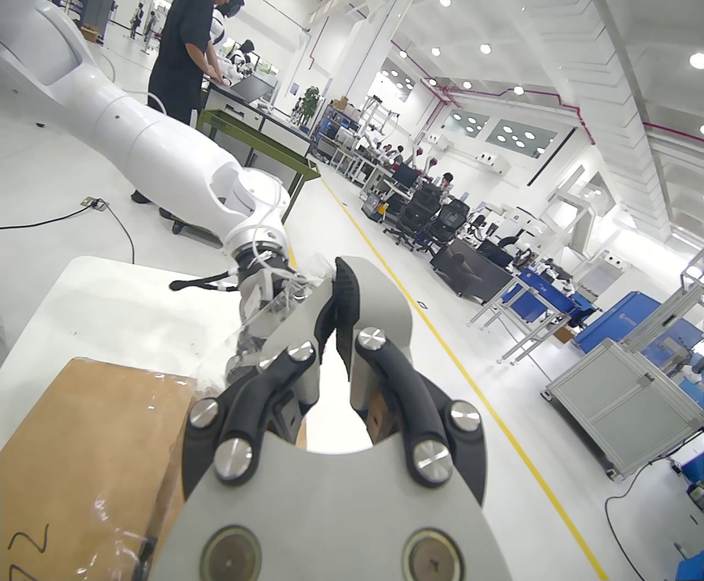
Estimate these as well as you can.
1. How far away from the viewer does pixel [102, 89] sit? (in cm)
Looks like 25.6 cm.
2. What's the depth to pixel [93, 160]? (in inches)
I'd estimate 69.5 in.
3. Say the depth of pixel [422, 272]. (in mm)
Roughly 3617 mm from the viewpoint.
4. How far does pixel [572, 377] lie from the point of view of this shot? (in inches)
The depth is 91.5 in.
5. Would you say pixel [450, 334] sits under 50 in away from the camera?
no
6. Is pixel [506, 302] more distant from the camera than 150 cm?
yes
